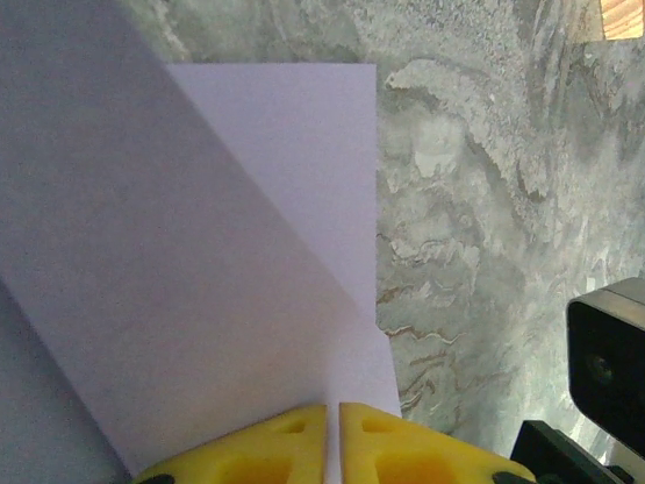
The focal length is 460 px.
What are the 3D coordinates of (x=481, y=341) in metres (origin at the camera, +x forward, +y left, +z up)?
(0.162, -0.057, -0.036)

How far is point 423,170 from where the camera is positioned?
0.110 metres

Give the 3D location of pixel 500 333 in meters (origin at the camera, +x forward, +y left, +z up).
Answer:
(0.175, -0.069, -0.035)

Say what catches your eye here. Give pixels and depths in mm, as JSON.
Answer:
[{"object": "tan block", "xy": [626, 2], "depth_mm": 184}]

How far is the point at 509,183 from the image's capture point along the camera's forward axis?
0.153 m

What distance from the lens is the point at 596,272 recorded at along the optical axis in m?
0.295

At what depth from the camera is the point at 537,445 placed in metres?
0.160

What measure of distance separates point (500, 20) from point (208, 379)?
0.392 ft

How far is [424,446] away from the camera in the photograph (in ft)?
0.228

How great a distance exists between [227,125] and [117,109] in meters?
0.015

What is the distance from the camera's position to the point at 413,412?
131 mm

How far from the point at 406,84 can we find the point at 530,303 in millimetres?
138

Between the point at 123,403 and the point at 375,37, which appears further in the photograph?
the point at 375,37

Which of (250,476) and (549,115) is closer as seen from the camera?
(250,476)

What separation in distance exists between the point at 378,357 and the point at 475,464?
44mm

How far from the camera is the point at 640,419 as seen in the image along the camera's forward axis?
121 millimetres

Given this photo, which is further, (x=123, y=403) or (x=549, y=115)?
(x=549, y=115)

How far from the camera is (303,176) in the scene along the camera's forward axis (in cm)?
7.9
